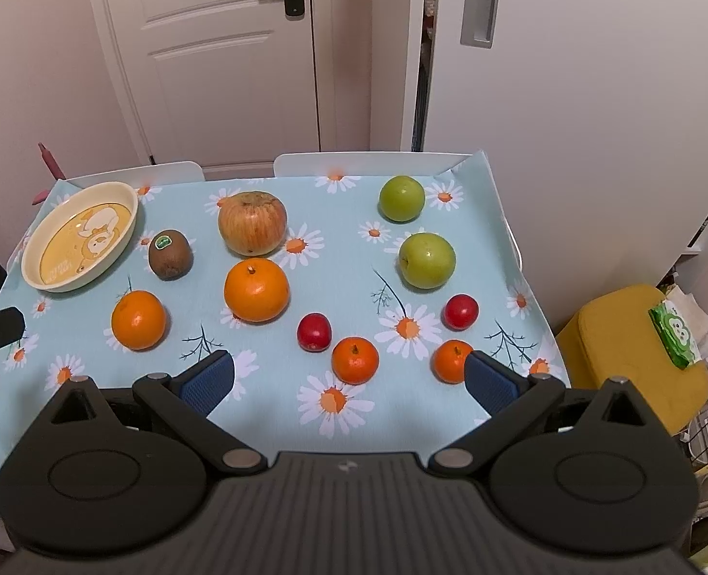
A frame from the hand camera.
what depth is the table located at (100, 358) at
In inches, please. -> about 12.0 in
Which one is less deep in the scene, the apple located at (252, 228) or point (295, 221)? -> the apple located at (252, 228)
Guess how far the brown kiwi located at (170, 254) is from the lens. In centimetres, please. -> about 35.1 cm
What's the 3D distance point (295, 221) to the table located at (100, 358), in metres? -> about 0.280 m
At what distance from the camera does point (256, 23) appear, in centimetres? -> about 96.4 cm
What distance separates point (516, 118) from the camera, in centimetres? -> about 47.7 cm
